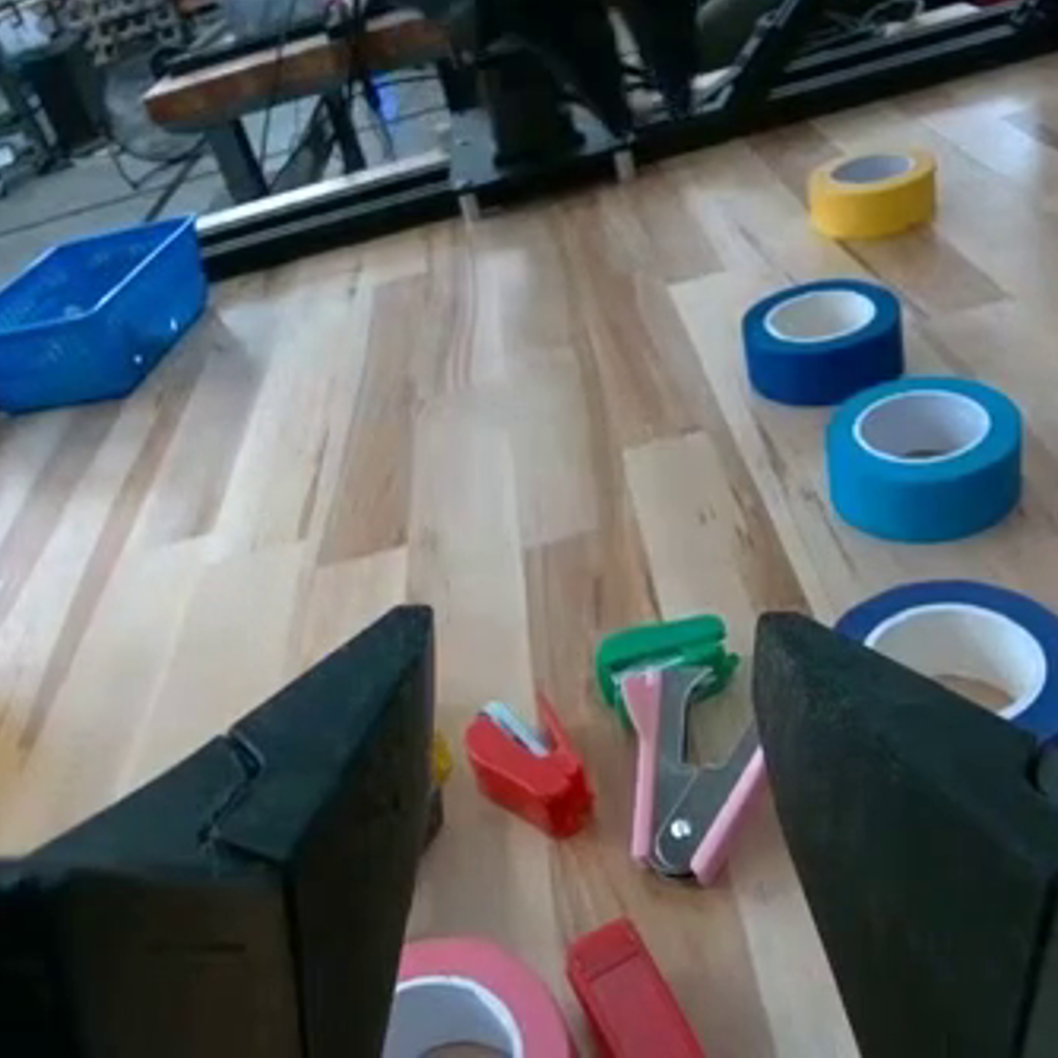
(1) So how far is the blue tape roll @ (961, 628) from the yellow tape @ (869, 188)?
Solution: 31.4 centimetres
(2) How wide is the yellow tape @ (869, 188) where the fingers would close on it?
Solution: 5.9 centimetres
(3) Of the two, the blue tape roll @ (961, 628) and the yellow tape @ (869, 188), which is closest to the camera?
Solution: The blue tape roll
